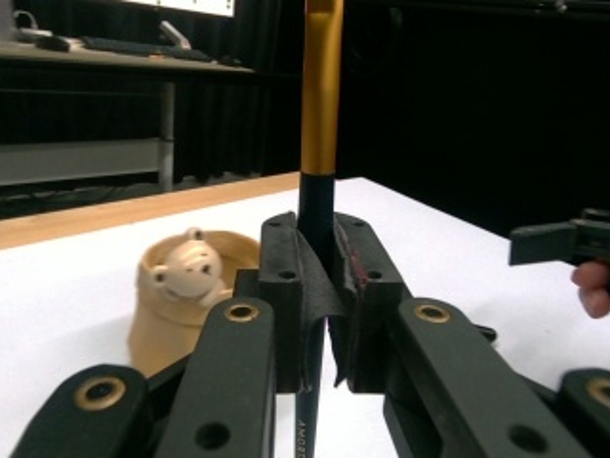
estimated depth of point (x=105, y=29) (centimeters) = 158.5
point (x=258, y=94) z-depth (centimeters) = 236.6
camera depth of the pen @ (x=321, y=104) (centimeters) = 9.1
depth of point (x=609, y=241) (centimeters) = 24.6
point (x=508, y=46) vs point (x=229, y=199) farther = point (x=508, y=46)
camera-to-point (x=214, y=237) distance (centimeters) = 26.3
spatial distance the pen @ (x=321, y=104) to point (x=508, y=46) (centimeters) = 119.3
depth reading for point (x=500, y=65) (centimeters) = 110.0
